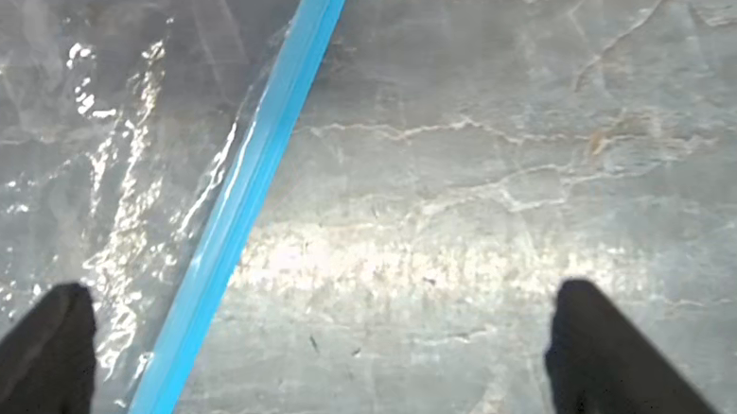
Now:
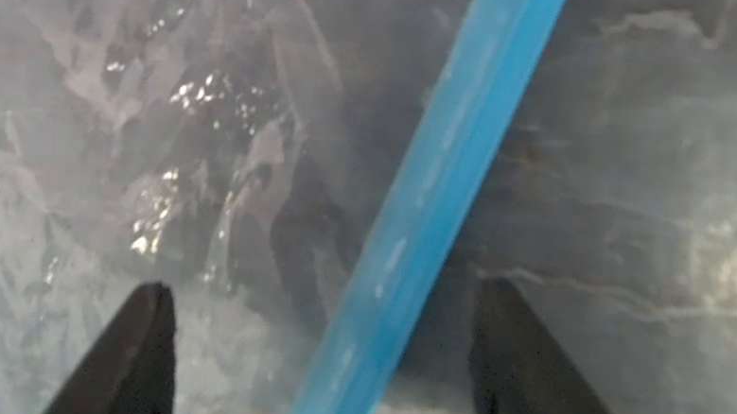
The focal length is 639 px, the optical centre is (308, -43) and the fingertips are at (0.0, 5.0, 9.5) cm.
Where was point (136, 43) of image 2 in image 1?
[88, 10]
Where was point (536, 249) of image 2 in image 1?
[342, 110]
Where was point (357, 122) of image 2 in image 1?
[243, 49]
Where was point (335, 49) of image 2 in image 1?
[231, 5]
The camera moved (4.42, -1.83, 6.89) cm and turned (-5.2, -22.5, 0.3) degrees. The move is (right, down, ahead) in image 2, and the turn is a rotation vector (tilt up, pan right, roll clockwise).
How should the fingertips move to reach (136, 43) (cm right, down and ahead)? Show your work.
Same point in image 1: (88, 10)
Lens distortion: small
Without the rotation = (88, 10) rotated by (5.2, 22.5, -0.3) degrees = (348, -50)
Parallax in x = 348 − 136 = 212 px
Pixels from centre = 348 − 308 = 40 px
Depth = (focal length × move right − pixels from centre × move ahead) ÷ parallax = (639 × 4.42 − 40 × 6.89) ÷ 212 = (2824.38 − 275.6) ÷ 212 = 2548.78 ÷ 212 = 12.0 cm
Right of the camera = (x − centre x) × depth ÷ focal length = (136 − 308) × 12.0 ÷ 639 = -3.2 cm
Down from the camera = (y − centre y) × depth ÷ focal length = (43 − (-43)) × 12.0 ÷ 639 = 1.6 cm
From the fingertips = (right, down, depth) − fingertips = (-3.2, 1.6, 12.0) − (0.0, 5.0, 9.5) = (-3.2, -3.4, 2.5) cm
Would the fingertips close on that exact spot? no
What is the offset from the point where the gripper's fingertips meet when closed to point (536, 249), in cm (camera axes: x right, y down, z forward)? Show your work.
Same point in image 1: (342, 110)
Lens distortion: small
Without the rotation = (342, 110) rotated by (5.2, 22.5, -0.3) degrees = (611, 61)
Parallax in y = 61 − 249 = -188 px
Pixels from centre = 61 − (-43) = 104 px
Depth = (focal length × move down − pixels from centre × move ahead) ÷ parallax = (639 × (-1.83) − 104 × 6.89) ÷ (-188) = (-1169.37 − 716.56) ÷ (-188) = -1885.93 ÷ (-188) = 10.0 cm
Right of the camera ≈ 3.6 cm
Down from the camera ≈ 4.3 cm
From the fingertips = (right, down, depth) − fingertips = (3.6, 4.3, 10.0) − (0.0, 5.0, 9.5) = (3.6, -0.7, 0.5) cm
Would the fingertips close on that exact spot? maybe
